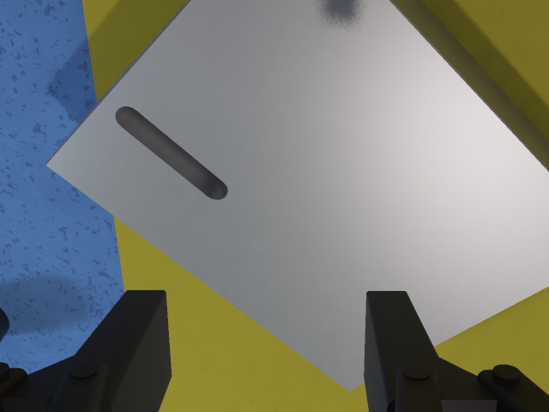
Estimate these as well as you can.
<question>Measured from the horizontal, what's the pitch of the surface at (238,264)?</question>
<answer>Roughly 0 deg</answer>
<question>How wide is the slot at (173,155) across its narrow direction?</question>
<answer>Roughly 1 cm</answer>
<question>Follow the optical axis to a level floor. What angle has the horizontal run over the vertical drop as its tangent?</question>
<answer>Roughly 38 deg</answer>
